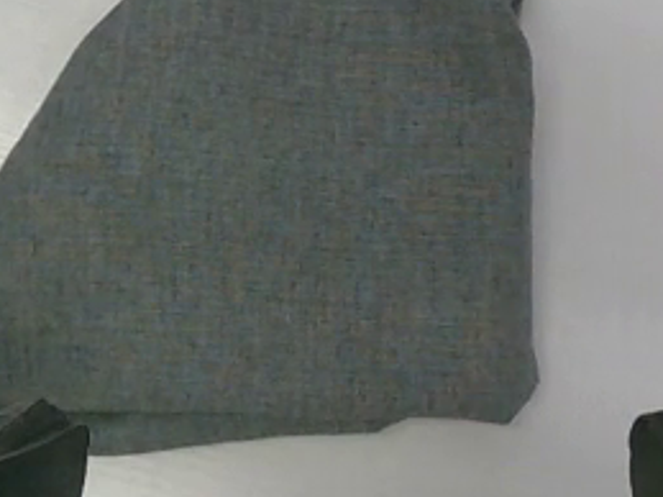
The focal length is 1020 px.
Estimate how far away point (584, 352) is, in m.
0.434
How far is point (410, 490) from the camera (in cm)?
42.8
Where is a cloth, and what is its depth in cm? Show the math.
Location: (254, 224)
Edges: (22, 135), (532, 138)
Size in pixels = sqrt((532 - 22)^2 + (138 - 135)^2) = 510 px
Actual size: about 20.6 cm
Depth = focal length * actual size / size in pixels = 1020 * 20.6 / 510 = 41.2 cm
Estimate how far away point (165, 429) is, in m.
0.406
